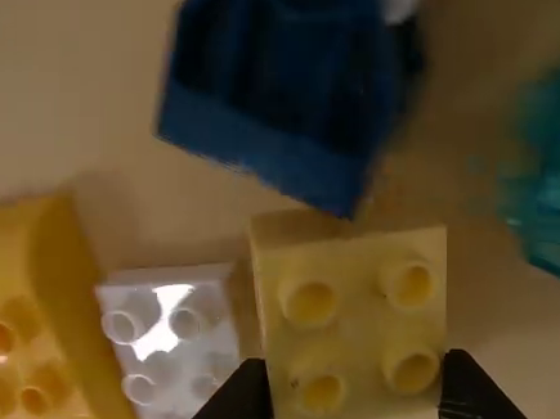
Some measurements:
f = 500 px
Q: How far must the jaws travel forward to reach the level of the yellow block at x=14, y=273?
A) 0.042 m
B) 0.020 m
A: B
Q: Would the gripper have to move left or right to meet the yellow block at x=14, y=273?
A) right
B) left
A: B
